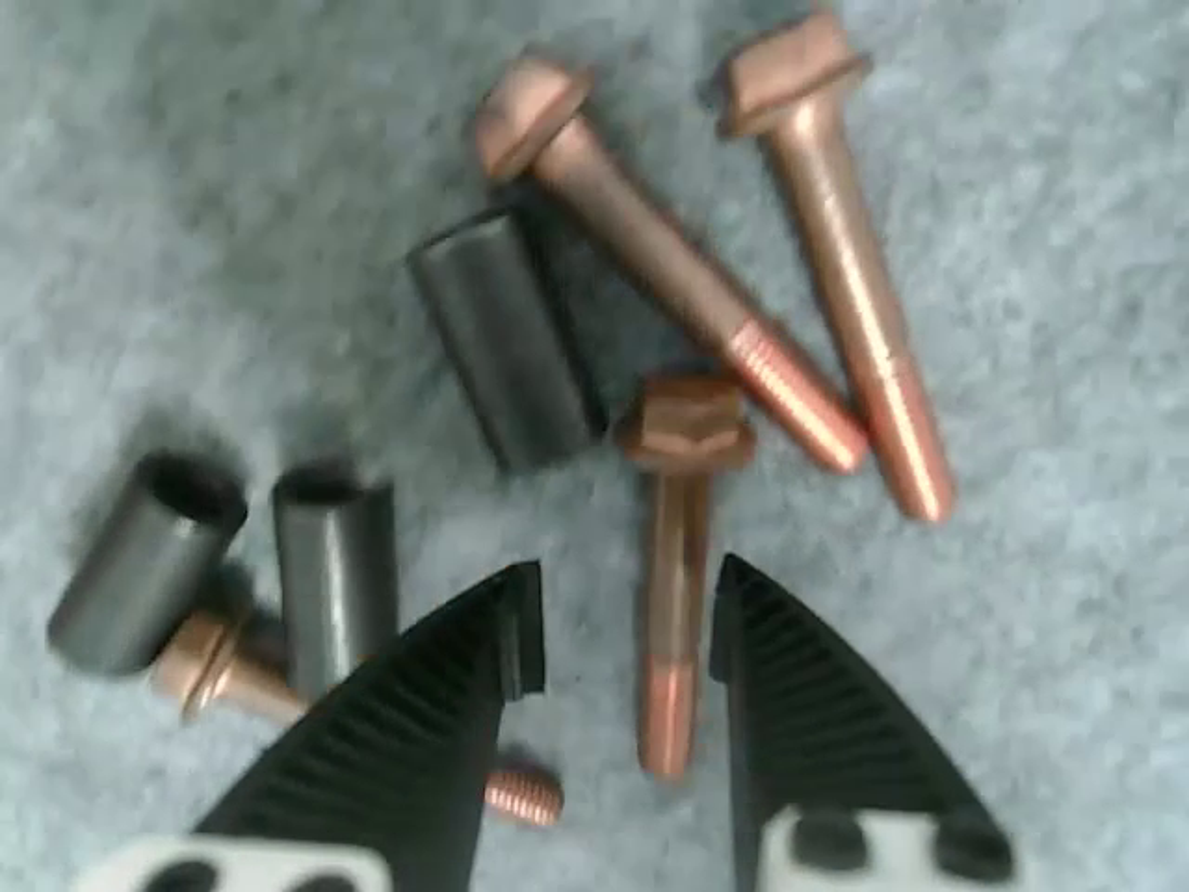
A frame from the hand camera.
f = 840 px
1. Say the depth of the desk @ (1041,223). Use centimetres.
12 cm, roughly.
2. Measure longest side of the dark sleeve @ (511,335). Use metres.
Best guess, 0.03 m.
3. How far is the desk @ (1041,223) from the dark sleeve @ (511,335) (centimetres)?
About 8 cm apart.
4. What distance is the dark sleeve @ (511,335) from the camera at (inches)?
It's roughly 5 in from the lens.
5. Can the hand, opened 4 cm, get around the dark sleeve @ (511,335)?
Yes.
